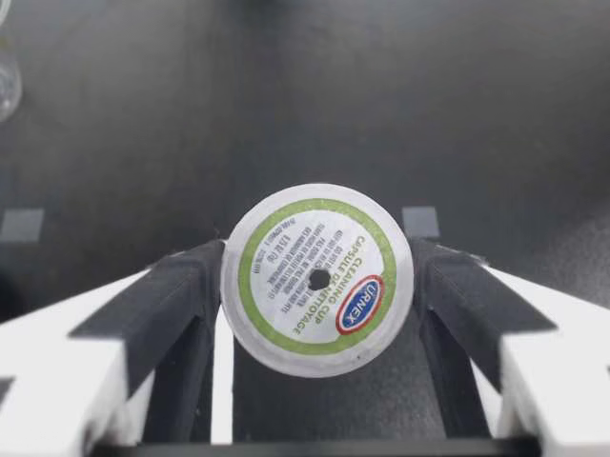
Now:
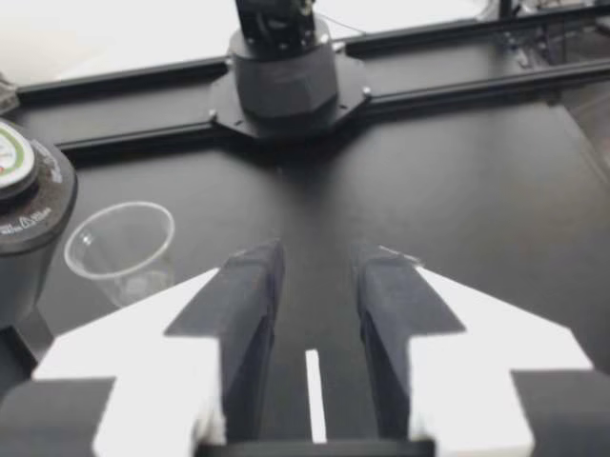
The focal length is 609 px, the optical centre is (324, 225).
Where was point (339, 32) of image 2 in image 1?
out of view
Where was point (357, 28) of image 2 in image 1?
out of view
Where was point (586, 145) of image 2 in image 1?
out of view
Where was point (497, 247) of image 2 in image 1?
[530, 117]
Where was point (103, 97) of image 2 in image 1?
out of view
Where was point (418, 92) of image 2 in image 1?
out of view
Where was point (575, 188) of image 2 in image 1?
out of view
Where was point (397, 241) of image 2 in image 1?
[386, 83]
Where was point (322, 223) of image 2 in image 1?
[276, 34]
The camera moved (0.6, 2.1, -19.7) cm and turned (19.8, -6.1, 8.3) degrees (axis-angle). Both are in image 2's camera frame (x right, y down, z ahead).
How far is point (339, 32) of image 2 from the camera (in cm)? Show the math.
In image 1: out of view, so can't triangulate
Depth by eye ≈ 88.8 cm
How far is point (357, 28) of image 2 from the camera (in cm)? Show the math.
In image 1: out of view, so can't triangulate
Depth by eye ≈ 89.4 cm
